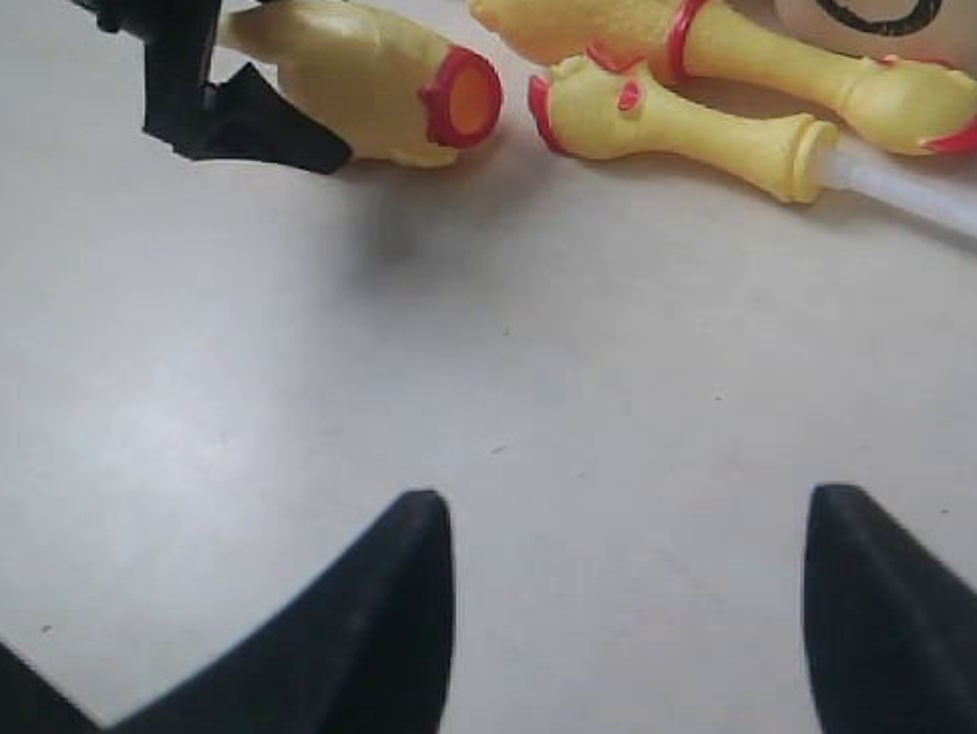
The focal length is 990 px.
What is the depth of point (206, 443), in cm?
45.0
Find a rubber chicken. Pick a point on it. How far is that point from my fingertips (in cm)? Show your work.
Where the fingertips would meet: at (623, 556), depth ≈ 12.0 cm
Rubber chicken: at (405, 95), depth ≈ 48.8 cm
Forward = object depth - fingertip depth = 48.8 - 12.0 = 36.8 cm
Right of the fingertips ≈ -10.9 cm
Down from the fingertips ≈ -12.9 cm
Distance = √(forward² + right² + down²) = √(36.8² + (-10.9)² + (-12.9)²) = 40.5 cm
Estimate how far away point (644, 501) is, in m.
0.391
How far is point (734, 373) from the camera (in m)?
0.419
